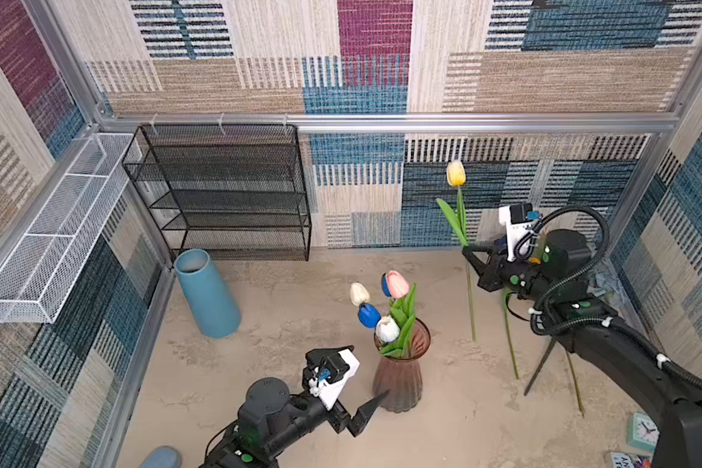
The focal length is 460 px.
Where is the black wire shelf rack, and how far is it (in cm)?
(239, 191), 113.2 cm
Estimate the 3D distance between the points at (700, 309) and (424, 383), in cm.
58.5
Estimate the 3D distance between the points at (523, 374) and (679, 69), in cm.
69.7
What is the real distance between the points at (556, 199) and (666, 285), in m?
0.327
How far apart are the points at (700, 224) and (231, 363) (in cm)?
102.9
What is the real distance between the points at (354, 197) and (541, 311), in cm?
62.0
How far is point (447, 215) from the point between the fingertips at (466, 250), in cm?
8.0
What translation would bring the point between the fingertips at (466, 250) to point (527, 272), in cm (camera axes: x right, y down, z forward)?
7.6, 4.5, -11.1
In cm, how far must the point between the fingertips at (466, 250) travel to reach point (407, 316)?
18.0
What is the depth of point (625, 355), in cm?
56.8
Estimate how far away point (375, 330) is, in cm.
71.9
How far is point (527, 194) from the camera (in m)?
1.179
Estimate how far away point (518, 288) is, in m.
0.758
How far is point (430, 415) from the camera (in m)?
0.940
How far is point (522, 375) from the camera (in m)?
0.999
